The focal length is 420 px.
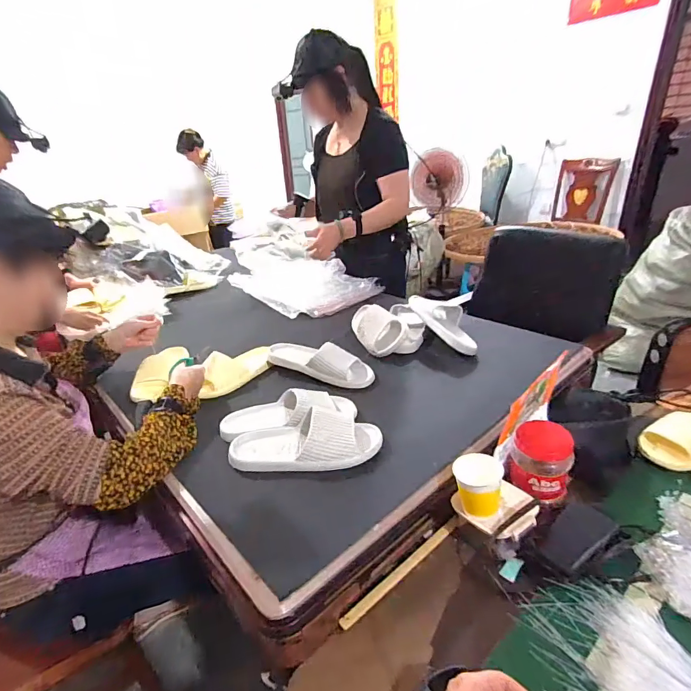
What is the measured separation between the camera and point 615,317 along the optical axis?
2.403m

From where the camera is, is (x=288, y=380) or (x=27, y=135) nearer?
(x=288, y=380)

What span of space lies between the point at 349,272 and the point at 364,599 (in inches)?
44.62

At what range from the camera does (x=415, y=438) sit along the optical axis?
78.7 centimetres

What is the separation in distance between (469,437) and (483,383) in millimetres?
201

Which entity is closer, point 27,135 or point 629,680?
point 629,680

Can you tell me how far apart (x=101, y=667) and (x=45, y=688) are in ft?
1.099

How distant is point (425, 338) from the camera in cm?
110.4

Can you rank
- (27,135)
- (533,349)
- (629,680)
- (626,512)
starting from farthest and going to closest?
(27,135)
(533,349)
(626,512)
(629,680)

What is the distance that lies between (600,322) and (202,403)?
1325mm

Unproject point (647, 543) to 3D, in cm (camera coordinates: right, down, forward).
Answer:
(44.2, 29.1, 62.7)

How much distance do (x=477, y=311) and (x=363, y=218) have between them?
689 mm

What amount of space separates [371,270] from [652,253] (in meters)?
1.591

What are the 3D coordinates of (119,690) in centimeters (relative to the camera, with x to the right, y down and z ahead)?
(-57.6, 87.8, 98.8)

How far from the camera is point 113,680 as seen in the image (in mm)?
997

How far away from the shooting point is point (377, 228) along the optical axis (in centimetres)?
145.0

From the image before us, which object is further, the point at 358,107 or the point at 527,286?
the point at 527,286

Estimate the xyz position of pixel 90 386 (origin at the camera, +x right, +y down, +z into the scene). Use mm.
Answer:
(-640, 104, 1003)

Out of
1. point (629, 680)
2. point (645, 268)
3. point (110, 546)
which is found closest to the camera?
point (629, 680)

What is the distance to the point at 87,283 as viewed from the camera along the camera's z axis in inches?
57.83

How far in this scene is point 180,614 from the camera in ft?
3.803

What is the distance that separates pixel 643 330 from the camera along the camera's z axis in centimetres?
224.7

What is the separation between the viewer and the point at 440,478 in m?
0.670
